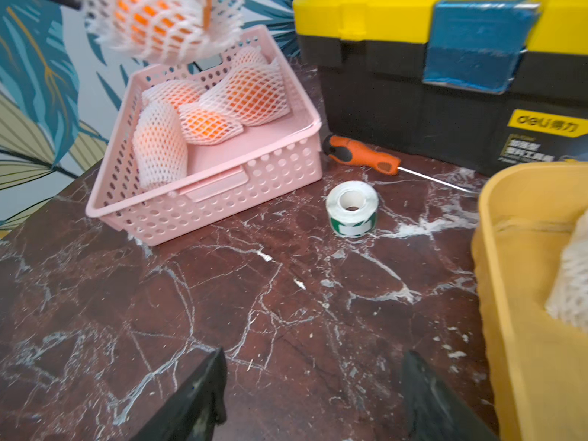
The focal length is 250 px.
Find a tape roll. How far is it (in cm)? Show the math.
Location: (353, 200)
Edge pixels: (352, 181), (352, 237)
Span in pixels = 237 − 181 = 56 px
Physical span ≈ 5.8 cm
Distance from the camera = focal length × physical span / span in pixels = 250 × 5.8 / 56 = 25.9 cm
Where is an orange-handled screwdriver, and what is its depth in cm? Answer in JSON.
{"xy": [350, 152], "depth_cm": 31.0}
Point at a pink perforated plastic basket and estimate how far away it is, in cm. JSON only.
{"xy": [244, 171], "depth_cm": 26.6}
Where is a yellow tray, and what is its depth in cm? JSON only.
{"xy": [574, 396], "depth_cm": 16.8}
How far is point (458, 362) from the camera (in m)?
0.19
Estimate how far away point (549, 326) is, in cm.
19.1
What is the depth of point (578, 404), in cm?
16.5
